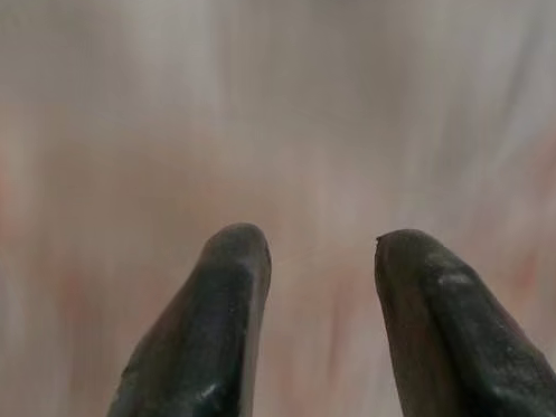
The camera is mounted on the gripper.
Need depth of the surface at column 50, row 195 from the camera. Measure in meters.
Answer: I'd estimate 0.156 meters.
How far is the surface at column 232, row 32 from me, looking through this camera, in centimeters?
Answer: It's roughly 13.8 centimeters from the lens.
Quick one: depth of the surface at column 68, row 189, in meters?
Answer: 0.156 meters or so.
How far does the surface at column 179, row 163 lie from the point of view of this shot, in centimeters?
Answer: It's roughly 16.2 centimeters from the lens.
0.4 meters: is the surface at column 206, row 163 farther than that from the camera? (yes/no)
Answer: no
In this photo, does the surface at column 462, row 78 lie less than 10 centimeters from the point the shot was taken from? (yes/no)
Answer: no
